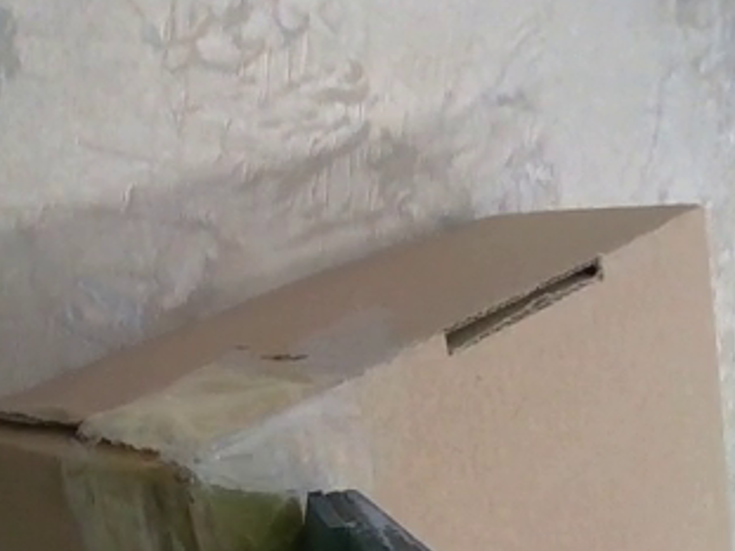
[request] depth from camera for point (540, 386)
Report lengths in centimetres. Tell me briefly.
[reply] Around 20.4 cm.
[request] Camera distance of point (480, 188) (centimetres)? Tell me briefly.
[reply] Close to 31.1 cm.
[request] For this image, determine the depth of point (608, 240). Report lengths in centimetres. Tell me briefly.
[reply] Close to 24.0 cm.
[request] whether point (391, 469) is farther from the viewer than point (688, 228)
Return a boolean.
[reply] False
[request] What depth would a depth sensor at the camera report for point (535, 169) (centimetres)? Tell me briefly.
[reply] About 33.8 cm.
